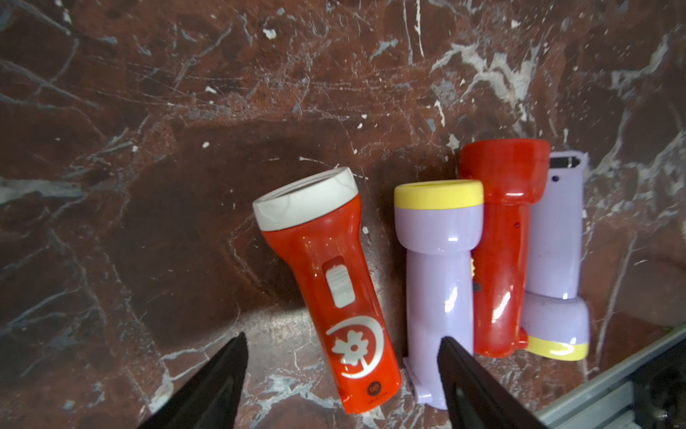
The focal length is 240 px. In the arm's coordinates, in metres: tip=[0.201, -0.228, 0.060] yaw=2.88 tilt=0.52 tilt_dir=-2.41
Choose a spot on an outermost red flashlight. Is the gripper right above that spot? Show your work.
Outermost red flashlight: at (511, 164)
Going straight down, the gripper lands at: (330, 327)
Offset right in the picture ≈ 0.098 m
Offset up in the picture ≈ 0.073 m
Picture right, in the arm's axes = (cos(yaw), sin(yaw)) = (cos(2.88), sin(2.88)) = (-0.966, 0.259)
Picture up, in the arm's axes = (-sin(yaw), cos(yaw)) = (-0.259, -0.966)
Move = offset right * picture right + offset up * picture up = 0.098 * (-0.966, 0.259) + 0.073 * (-0.259, -0.966) = (-0.114, -0.045) m
Goal = tip + move = (0.201, -0.228) + (-0.114, -0.045) = (0.087, -0.273) m
Distance to move = sqrt((-0.114)^2 + (-0.045)^2) = 0.123 m
Lined up (within 0.02 m)? 0.123 >= 0.02, so no
